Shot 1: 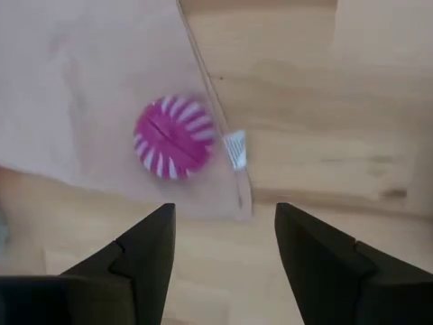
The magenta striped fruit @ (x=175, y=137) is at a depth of 18.8 centimeters.
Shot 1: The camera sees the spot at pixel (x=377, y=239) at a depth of 20.0 centimeters.
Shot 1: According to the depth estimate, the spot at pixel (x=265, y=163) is 20.7 centimeters from the camera.
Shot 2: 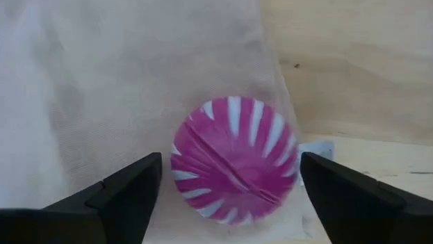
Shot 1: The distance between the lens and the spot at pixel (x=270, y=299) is 22.8 centimeters.
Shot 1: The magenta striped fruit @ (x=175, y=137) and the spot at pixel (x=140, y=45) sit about 7.5 centimeters from each other.
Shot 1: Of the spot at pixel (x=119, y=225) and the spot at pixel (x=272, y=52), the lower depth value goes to the spot at pixel (x=272, y=52).
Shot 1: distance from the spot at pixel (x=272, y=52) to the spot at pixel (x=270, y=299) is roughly 18.2 centimeters
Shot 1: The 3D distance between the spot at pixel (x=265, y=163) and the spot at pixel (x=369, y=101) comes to 7.4 centimeters.
